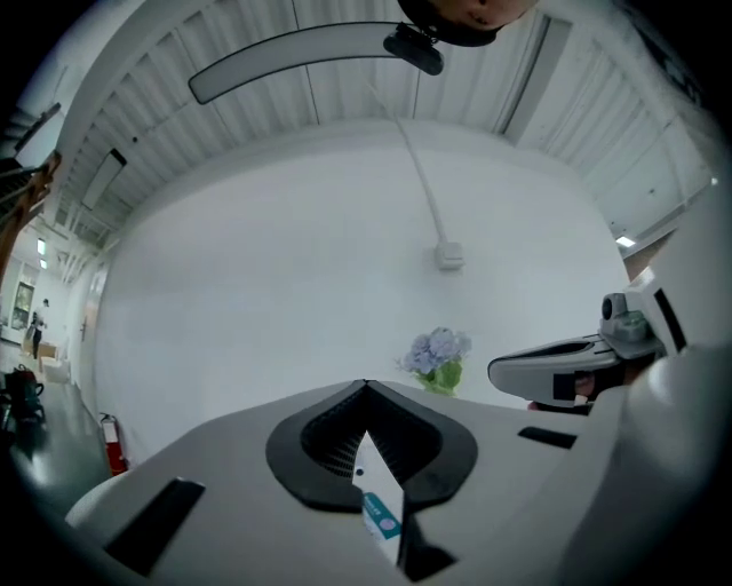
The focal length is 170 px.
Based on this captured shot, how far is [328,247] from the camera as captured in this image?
0.60m

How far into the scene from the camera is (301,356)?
0.50 m

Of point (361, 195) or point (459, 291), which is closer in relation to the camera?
point (459, 291)

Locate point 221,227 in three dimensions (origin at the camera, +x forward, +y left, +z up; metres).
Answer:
(0.679, 0.709, 0.333)

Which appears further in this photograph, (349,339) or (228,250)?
(228,250)

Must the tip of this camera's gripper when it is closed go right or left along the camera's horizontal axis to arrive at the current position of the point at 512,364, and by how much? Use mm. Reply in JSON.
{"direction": "right", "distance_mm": 113}

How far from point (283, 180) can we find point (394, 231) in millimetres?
646

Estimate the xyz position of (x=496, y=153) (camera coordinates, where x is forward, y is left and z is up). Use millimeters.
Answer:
(776, -871, 925)

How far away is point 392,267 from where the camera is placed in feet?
1.87

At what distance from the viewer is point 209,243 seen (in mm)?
655

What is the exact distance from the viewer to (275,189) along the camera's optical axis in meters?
0.72

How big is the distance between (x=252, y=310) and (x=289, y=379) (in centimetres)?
27.4

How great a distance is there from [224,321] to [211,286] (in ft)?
0.61

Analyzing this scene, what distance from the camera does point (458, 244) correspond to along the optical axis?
541 mm

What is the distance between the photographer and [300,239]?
2.041ft

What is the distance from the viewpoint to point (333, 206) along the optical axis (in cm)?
66.1

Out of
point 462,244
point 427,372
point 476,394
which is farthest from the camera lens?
point 462,244

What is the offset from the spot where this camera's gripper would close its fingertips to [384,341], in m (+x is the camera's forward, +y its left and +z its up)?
(0.391, -0.053, -0.088)

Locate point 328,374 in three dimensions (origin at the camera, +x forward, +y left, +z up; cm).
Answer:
(47.9, 10.6, -23.9)

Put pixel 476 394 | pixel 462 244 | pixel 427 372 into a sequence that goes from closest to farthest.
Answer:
pixel 427 372
pixel 476 394
pixel 462 244

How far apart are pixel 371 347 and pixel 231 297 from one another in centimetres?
55.4

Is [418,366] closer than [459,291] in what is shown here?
Yes

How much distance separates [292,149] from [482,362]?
1428 mm

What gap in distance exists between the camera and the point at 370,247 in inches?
23.42

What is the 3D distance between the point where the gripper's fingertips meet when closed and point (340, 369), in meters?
0.42

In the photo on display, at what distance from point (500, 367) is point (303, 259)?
613 mm

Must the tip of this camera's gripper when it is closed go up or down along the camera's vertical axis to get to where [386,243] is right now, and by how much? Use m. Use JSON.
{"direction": "up", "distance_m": 0.236}
